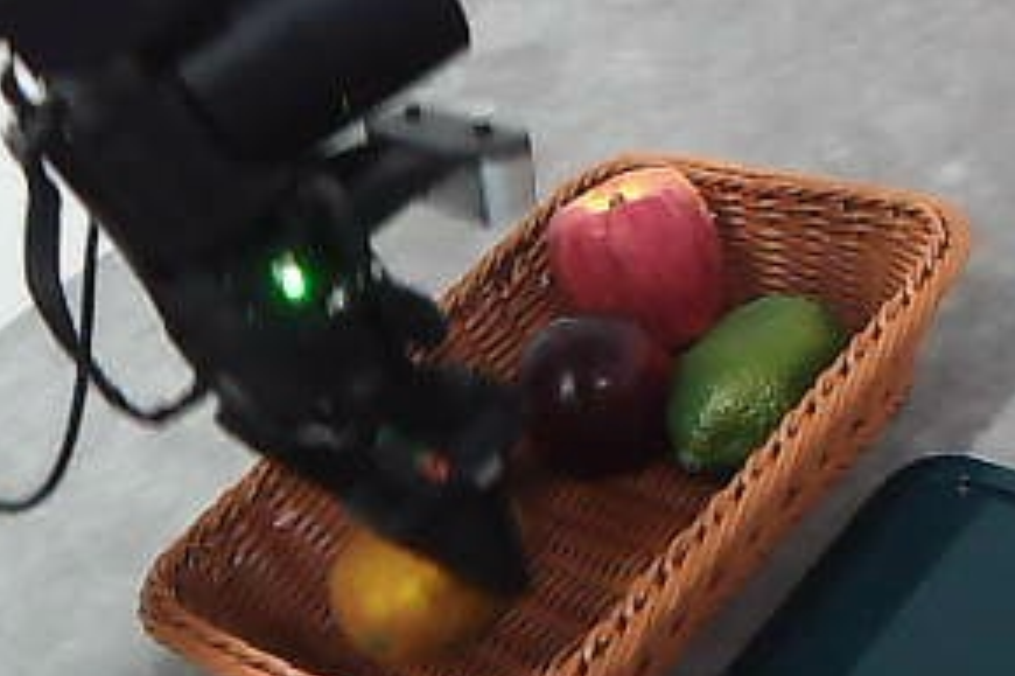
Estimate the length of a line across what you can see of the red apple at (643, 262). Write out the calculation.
True size ≈ 6.5 cm
Opposite edges: (568, 301), (715, 227)
Size in the image = √((715 - 568)² + (301 - 227)²) = 165 px
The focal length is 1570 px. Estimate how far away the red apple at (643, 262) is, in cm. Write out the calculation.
Distance from the camera = focal length · true size / size in the image = 1570 · 6.5 / 165 = 61.8 cm
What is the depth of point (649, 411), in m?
0.576
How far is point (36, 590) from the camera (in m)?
0.674
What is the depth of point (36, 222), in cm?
43.4
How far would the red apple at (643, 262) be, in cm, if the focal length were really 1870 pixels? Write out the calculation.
Distance from the camera = focal length · true size / size in the image = 1870 · 6.5 / 165 = 73.7 cm
